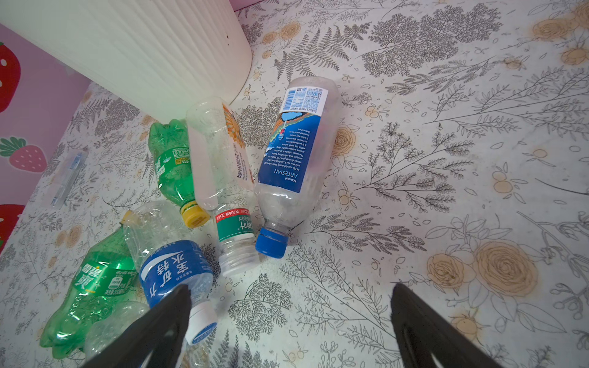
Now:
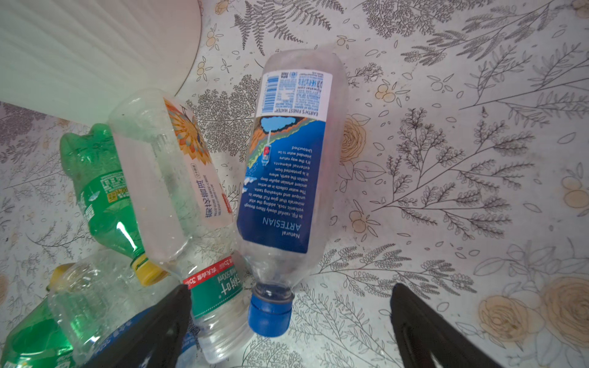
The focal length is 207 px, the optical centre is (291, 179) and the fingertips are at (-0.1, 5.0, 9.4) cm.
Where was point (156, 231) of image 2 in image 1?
[204, 181]
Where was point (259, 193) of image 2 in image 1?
[274, 155]
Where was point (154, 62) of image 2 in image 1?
[217, 83]
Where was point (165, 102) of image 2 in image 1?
[223, 105]
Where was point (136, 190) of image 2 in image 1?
[196, 156]
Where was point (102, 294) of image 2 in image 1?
[158, 224]
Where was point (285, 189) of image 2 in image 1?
[290, 152]
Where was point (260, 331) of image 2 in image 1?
[263, 251]
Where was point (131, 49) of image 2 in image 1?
[206, 74]
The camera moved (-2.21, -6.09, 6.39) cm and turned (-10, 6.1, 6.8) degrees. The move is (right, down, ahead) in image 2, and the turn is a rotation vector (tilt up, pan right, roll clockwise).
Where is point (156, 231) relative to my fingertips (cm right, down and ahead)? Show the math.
Same point in image 1: (204, 181)
Lens distortion: small
Without the rotation = (204, 181) rotated by (10, -6.1, -6.8) degrees = (174, 156)
Parallax in y = 156 − 231 = -75 px
Pixels from centre = 156 − 179 = -23 px
Depth = (focal length × move down − pixels from centre × move ahead) ÷ parallax = (207 × (-6.09) − (-23) × 6.39) ÷ (-75) = (-1260.63 − (-146.97)) ÷ (-75) = -1113.66 ÷ (-75) = 14.8 cm
Right of the camera ≈ -9.7 cm
Down from the camera ≈ 3.5 cm
Offset = (right, down, depth) − fingertips = (-9.7, 3.5, 14.8) − (-0.1, 5.0, 9.4) = (-9.6, -1.5, 5.4) cm
Is that point where the fingertips would close? no
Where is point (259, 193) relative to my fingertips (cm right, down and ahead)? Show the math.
Same point in image 1: (274, 155)
Lens distortion: small
Without the rotation = (274, 155) rotated by (10, -6.1, -6.8) degrees = (245, 120)
Parallax in y = 120 − 193 = -73 px
Pixels from centre = 120 − 179 = -59 px
Depth = (focal length × move down − pixels from centre × move ahead) ÷ parallax = (207 × (-6.09) − (-59) × 6.39) ÷ (-73) = (-1260.63 − (-377.01)) ÷ (-73) = -883.62 ÷ (-73) = 12.1 cm
Right of the camera = (x − centre x) × depth ÷ focal length = (259 − 291) × 12.1 ÷ 207 = -1.9 cm
Down from the camera = (y − centre y) × depth ÷ focal length = (193 − 179) × 12.1 ÷ 207 = 0.8 cm
Offset = (right, down, depth) − fingertips = (-1.9, 0.8, 12.1) − (-0.1, 5.0, 9.4) = (-1.8, -4.2, 2.7) cm
Is that point where the fingertips would close? no
